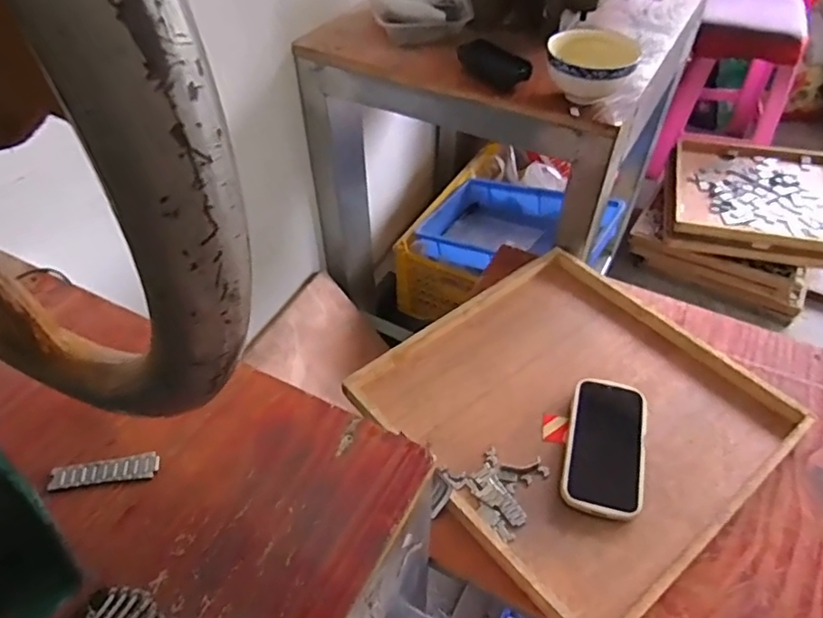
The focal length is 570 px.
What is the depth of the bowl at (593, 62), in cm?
70.8
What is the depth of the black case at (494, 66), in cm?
77.5
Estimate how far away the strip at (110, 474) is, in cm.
41.8
